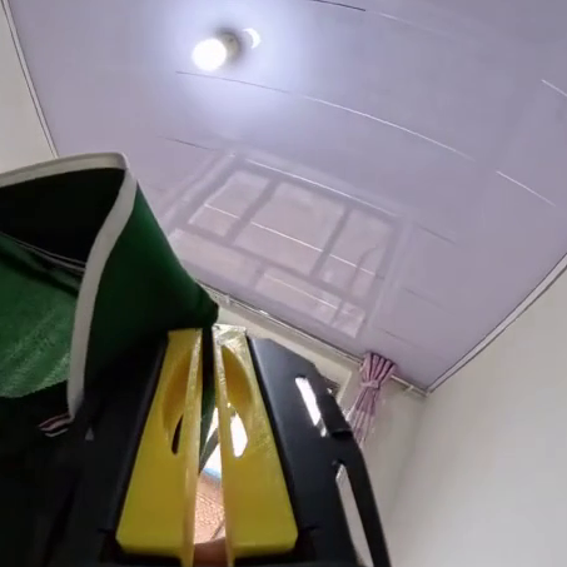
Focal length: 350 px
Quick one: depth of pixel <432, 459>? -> about 203.1 cm
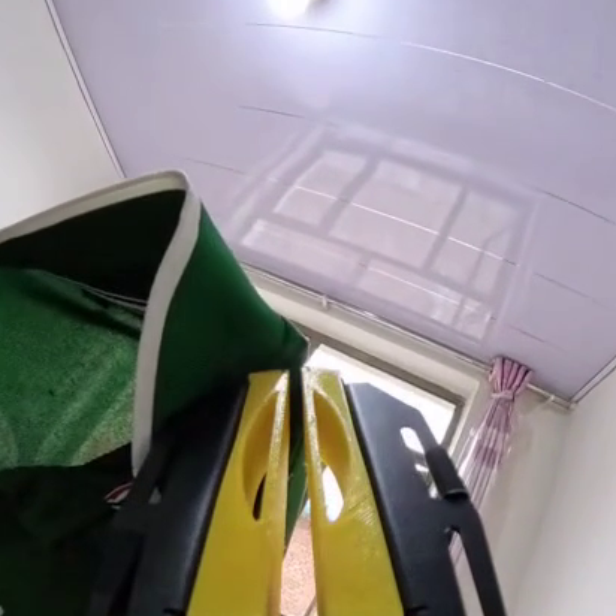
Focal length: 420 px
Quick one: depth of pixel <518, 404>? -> about 258.9 cm
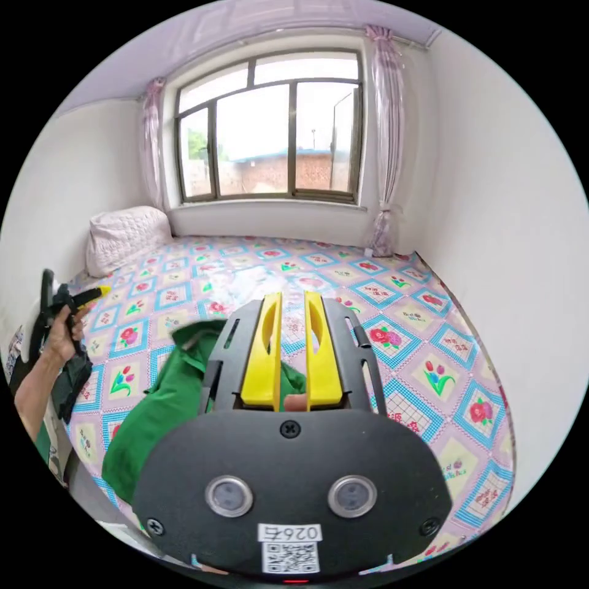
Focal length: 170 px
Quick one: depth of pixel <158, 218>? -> about 160.3 cm
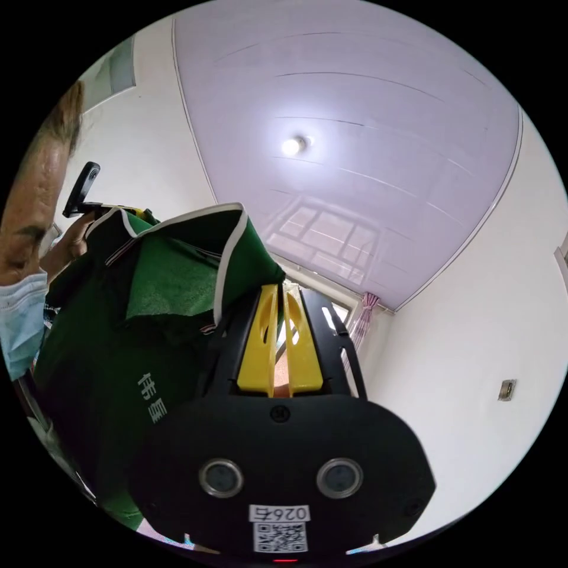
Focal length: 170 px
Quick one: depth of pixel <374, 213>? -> about 155.2 cm
